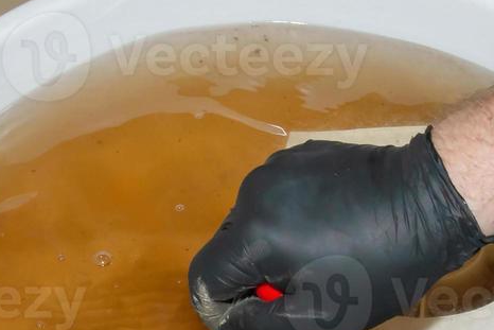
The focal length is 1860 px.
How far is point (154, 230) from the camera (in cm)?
105.0
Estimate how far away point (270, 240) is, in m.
0.89
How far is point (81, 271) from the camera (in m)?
1.03
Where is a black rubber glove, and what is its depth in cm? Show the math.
Pixel: (331, 242)
Edge pixels: (194, 299), (457, 191)
Span in pixels = sqrt((457 - 194)**2 + (299 - 191)**2) = 284 px
Actual span ~ 13.7 cm
Distance from the camera = focal length * actual span / span in pixels = 1860 * 13.7 / 284 = 89.7 cm
